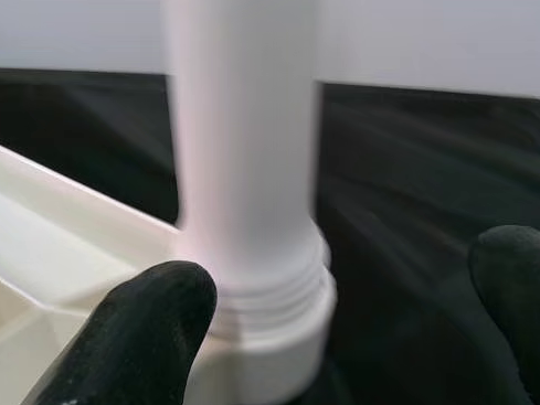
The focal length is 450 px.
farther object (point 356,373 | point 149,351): Point 356,373
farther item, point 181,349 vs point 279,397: Point 279,397
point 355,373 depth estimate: 16 centimeters
